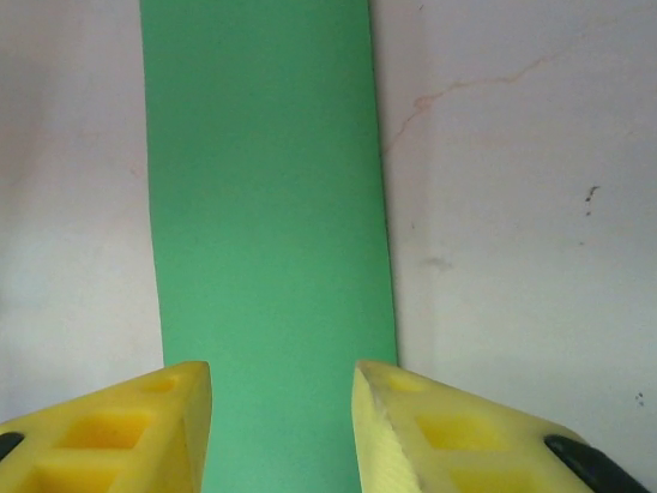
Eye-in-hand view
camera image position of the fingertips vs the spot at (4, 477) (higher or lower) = higher
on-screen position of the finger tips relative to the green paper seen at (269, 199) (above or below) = below
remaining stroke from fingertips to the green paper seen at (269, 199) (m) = 0.07
